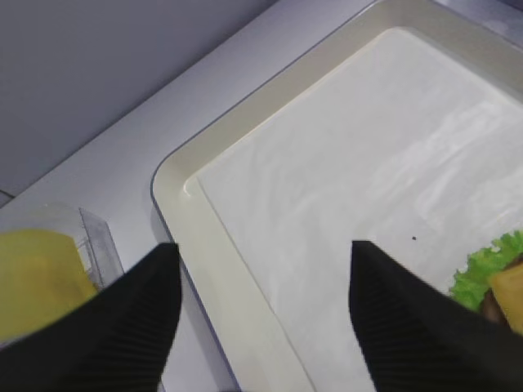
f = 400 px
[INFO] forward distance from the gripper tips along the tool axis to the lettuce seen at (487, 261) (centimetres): 6.8
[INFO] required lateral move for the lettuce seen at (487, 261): right
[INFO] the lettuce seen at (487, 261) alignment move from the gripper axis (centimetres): right: 11.2, then down: 4.2
